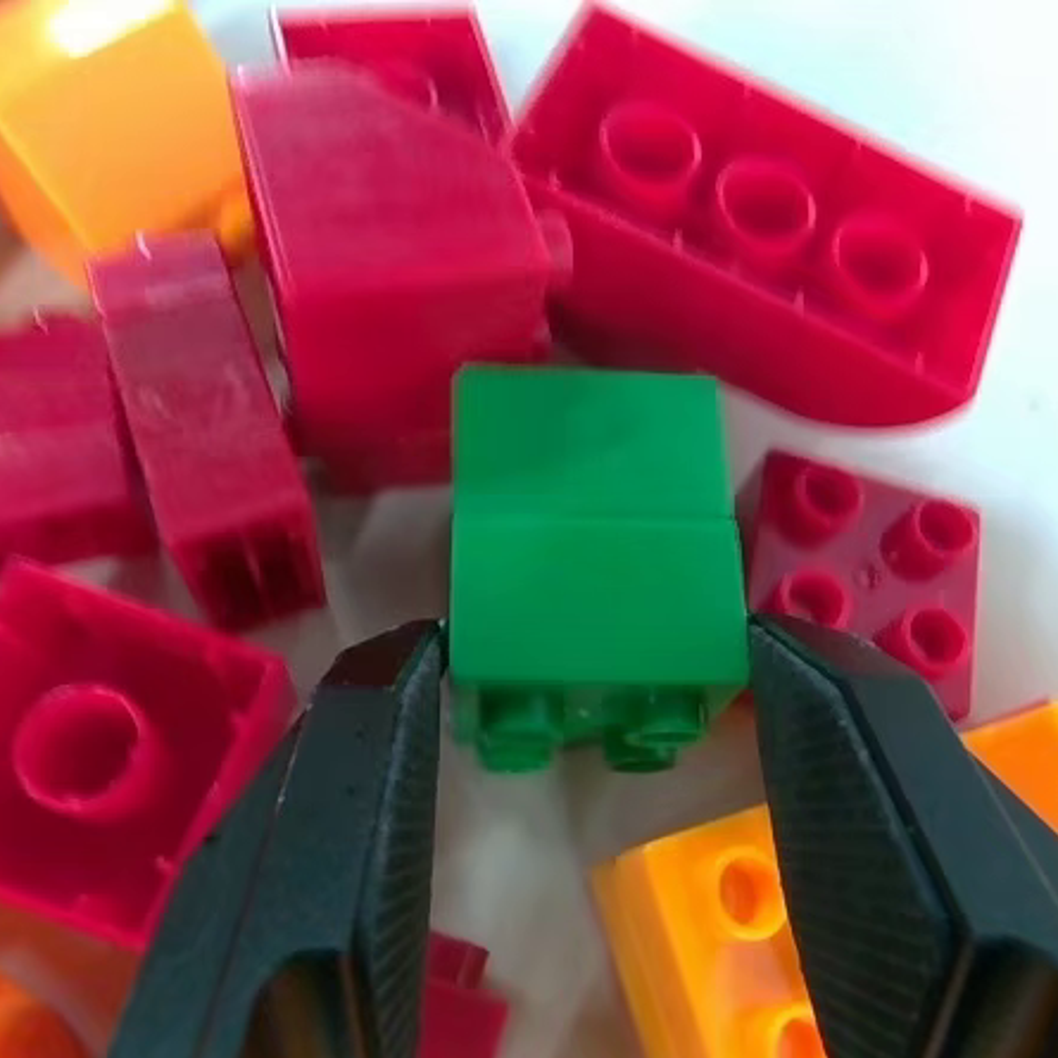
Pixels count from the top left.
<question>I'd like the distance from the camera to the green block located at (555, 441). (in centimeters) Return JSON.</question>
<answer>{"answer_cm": 10.1}</answer>
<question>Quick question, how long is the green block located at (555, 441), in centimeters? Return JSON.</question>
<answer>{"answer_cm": 2.9}</answer>
